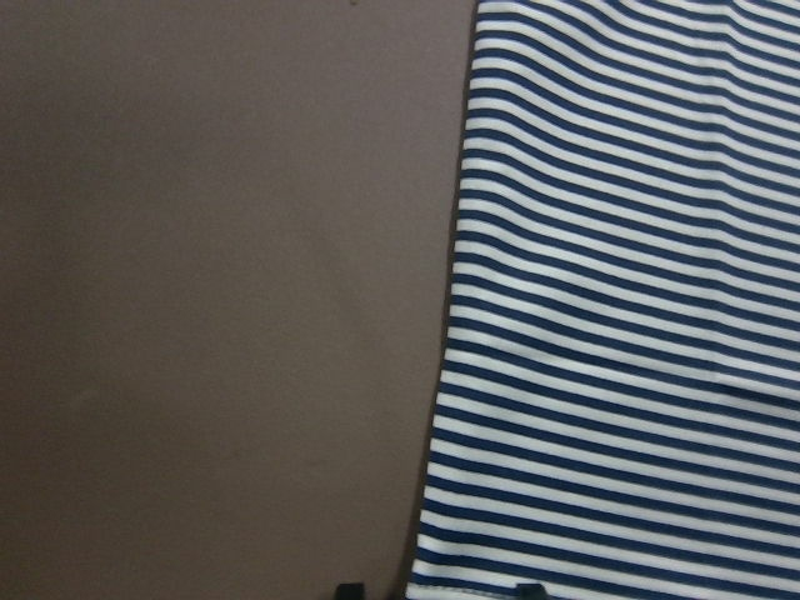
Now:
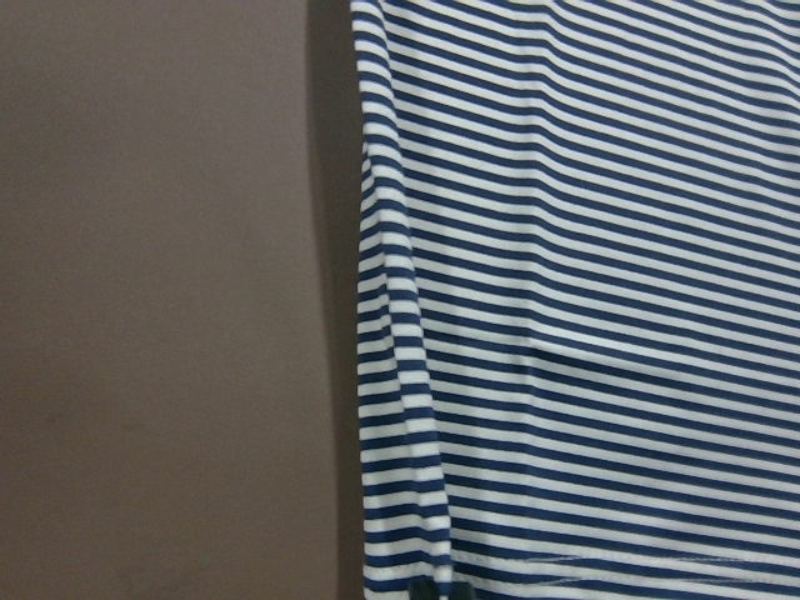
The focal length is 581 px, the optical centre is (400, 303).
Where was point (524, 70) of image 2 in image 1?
[704, 83]
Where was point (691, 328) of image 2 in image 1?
out of view
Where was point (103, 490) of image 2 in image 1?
[286, 530]
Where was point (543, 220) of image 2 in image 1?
[728, 244]
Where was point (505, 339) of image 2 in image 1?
[688, 372]
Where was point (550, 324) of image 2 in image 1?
[739, 357]
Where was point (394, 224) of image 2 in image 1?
[588, 250]
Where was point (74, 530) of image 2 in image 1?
[258, 571]
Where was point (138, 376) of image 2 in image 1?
[319, 410]
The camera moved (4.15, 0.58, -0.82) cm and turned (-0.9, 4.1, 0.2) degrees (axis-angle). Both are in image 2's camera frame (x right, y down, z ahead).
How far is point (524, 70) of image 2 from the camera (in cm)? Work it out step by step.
In image 1: (704, 83)
Lens distortion: small
With the camera's turn undone = (704, 83) rotated by (0.9, -4.1, -0.2) degrees = (654, 79)
Parallax in x = 654 - 524 = 130 px
Pixels from centre = 654 - 400 = 254 px
Depth = (focal length × move right - pixels from centre × move ahead) / parallax = (581 × 4.15 - 254 × (-0.82)) / 130 = (2411.15 - (-208.28)) / 130 = 2619.43 / 130 = 20.1 cm
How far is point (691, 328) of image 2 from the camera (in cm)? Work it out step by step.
In image 1: out of view, so can't triangulate
Depth by eye ≈ 21.5 cm
